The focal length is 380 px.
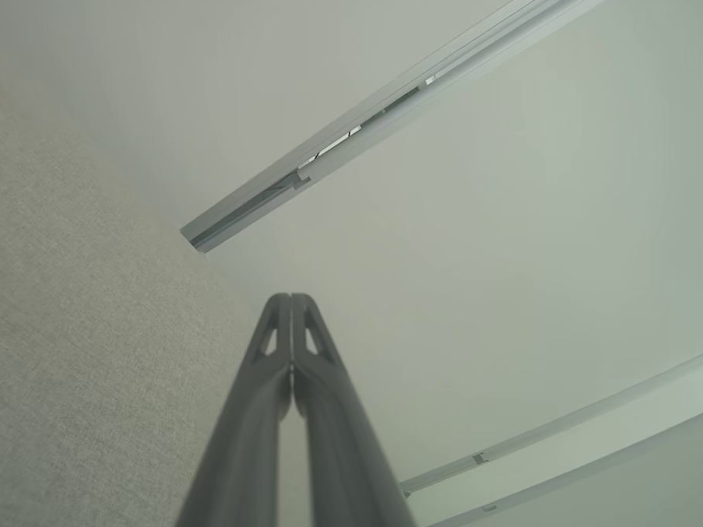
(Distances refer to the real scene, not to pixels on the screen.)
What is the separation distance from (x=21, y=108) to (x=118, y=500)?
0.918 feet

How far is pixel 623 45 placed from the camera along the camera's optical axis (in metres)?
0.701

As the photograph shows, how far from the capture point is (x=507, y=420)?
1104 mm

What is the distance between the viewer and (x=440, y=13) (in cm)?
61.8

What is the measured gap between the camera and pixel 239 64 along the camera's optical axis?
589 millimetres

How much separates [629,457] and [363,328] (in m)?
0.718

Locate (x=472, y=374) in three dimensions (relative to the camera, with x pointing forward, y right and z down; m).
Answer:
(1.002, 0.306, 0.282)

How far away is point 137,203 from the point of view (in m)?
0.333

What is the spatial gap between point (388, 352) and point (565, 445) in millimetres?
513

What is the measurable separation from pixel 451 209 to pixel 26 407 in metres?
0.741

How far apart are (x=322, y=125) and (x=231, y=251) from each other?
0.296 metres

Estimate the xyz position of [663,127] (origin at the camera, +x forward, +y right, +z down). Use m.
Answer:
(0.782, 0.585, -0.256)

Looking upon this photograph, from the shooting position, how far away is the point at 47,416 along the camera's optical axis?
0.506 feet

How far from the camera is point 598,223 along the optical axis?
0.856 meters

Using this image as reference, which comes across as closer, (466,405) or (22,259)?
(22,259)

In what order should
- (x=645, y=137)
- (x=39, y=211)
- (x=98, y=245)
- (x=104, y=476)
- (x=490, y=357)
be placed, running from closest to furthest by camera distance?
(x=104, y=476) → (x=39, y=211) → (x=98, y=245) → (x=645, y=137) → (x=490, y=357)

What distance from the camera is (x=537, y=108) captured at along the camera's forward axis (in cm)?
72.4

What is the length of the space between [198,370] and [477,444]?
3.542 ft

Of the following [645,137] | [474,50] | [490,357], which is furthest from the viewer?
[490,357]

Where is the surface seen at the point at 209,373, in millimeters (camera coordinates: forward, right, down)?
(285, -111, 86)

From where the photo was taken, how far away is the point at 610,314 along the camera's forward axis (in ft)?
3.134

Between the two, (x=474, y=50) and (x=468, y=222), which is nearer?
(x=474, y=50)

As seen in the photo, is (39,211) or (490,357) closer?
(39,211)
